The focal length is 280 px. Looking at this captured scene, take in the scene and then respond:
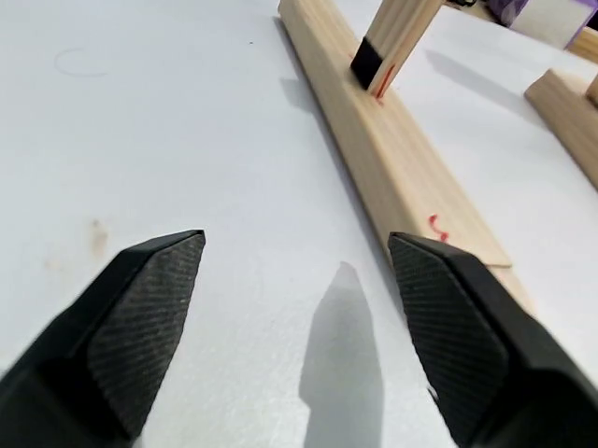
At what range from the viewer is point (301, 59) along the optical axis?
17.9 cm

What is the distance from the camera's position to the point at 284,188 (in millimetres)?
124

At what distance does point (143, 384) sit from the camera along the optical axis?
6.3 cm

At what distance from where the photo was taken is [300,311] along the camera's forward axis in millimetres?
95

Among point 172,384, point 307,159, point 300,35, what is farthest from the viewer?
point 300,35

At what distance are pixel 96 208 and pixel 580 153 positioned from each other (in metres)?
0.292

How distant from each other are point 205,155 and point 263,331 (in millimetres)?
79

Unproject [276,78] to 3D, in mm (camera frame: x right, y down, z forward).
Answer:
(-12, -91, 169)

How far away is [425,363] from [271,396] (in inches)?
1.68

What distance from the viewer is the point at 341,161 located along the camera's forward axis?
0.465ft

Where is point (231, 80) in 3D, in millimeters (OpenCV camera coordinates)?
(-36, -84, 158)

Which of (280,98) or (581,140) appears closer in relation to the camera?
(280,98)

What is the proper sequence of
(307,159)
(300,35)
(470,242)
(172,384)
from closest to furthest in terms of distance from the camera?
1. (172,384)
2. (470,242)
3. (307,159)
4. (300,35)

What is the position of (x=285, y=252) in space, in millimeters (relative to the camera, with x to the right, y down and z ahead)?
(-4, 8, 107)

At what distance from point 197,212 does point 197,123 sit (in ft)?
0.166

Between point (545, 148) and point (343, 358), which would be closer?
point (343, 358)

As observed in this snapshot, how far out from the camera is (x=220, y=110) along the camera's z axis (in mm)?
142

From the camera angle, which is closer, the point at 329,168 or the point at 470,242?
the point at 470,242

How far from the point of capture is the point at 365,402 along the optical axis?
8.4 centimetres

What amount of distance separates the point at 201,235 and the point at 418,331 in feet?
0.229

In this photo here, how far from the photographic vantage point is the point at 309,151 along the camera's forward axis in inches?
5.51

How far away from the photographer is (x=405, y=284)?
0.271ft
